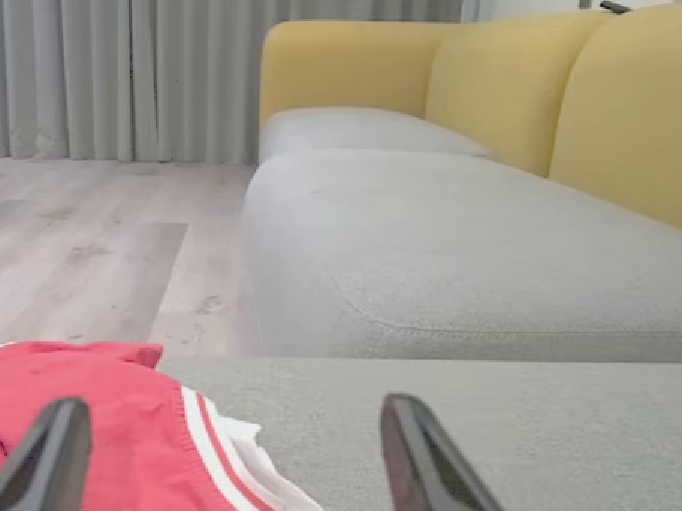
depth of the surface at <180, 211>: 2.631 meters
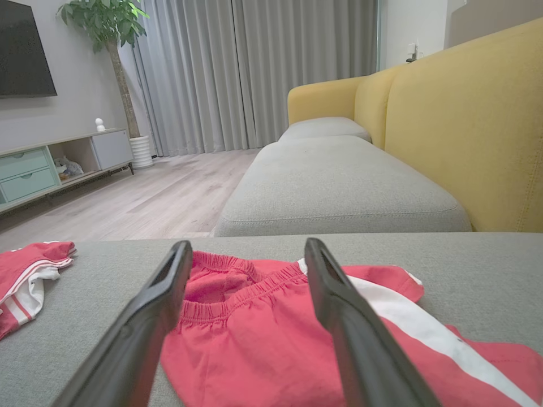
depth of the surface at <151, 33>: 3.516 meters
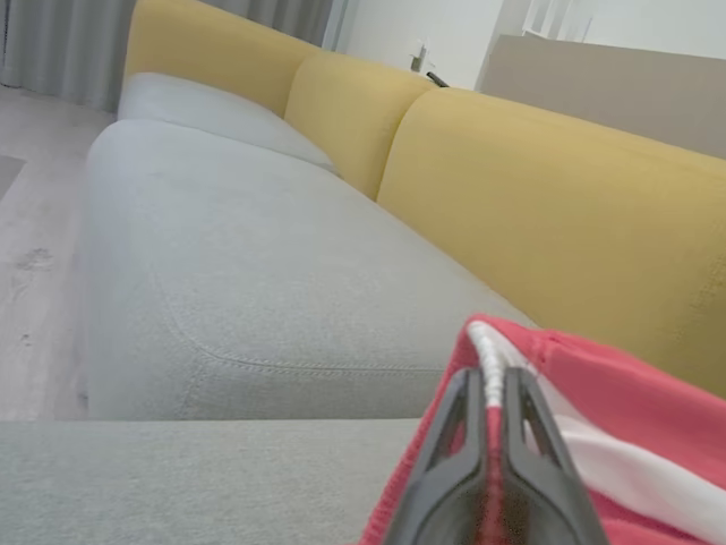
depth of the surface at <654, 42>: 1.509 meters
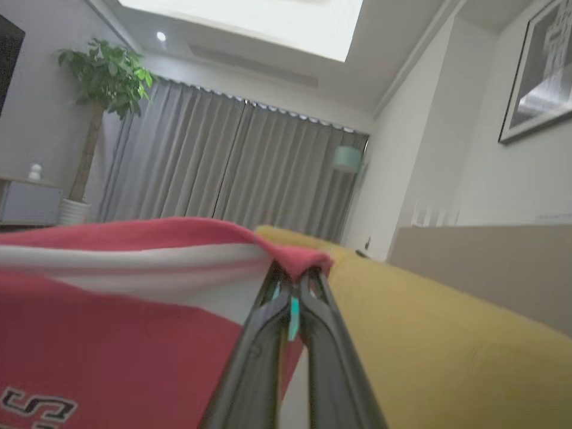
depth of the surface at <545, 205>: 0.974 meters
